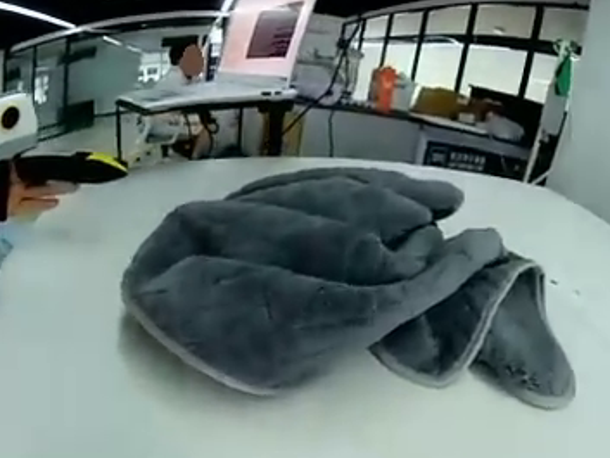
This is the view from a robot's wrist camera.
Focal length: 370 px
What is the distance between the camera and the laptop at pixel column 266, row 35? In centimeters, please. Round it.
66 cm.
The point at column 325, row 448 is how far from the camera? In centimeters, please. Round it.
15 cm.
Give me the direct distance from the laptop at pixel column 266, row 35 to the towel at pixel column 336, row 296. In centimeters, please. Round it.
67 cm.
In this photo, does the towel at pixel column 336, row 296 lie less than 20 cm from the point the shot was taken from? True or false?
True.
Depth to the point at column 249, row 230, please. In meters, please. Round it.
0.20 m.
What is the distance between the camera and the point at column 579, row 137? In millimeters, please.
2047 mm.
